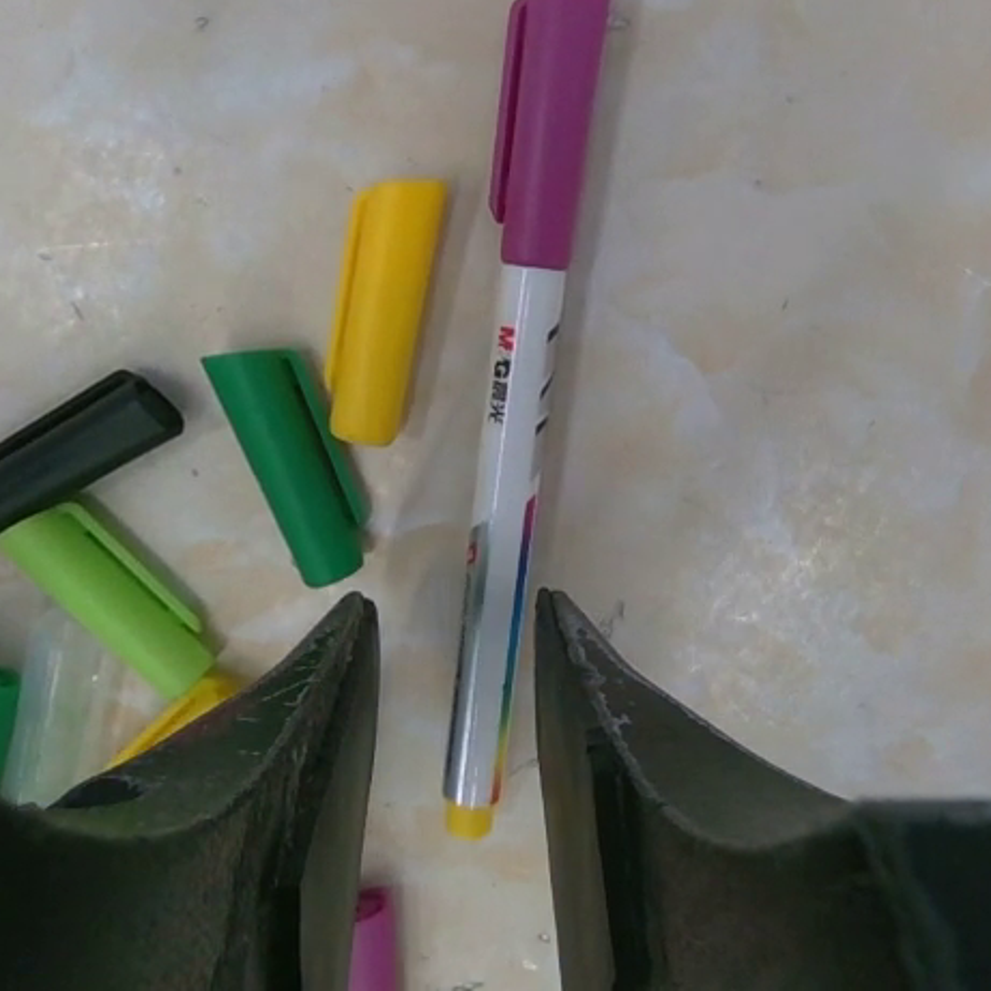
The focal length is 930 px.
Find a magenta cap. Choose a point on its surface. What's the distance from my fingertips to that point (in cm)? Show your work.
Where the fingertips would meet: at (457, 609), depth: about 14.9 cm
Magenta cap: at (553, 112), depth: about 13.5 cm
Ahead = object depth - fingertip depth = 13.5 - 14.9 = -1.4 cm
Right of the fingertips: about 1.4 cm
Down from the fingertips: about -7.4 cm
Distance = sqrt(ahead^2 + right^2 + down^2) = sqrt((-1.4)^2 + 1.4^2 + (-7.4)^2) = 7.7 cm
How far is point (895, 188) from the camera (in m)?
0.142
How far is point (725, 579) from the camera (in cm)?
15.9
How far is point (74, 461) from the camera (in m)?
0.153
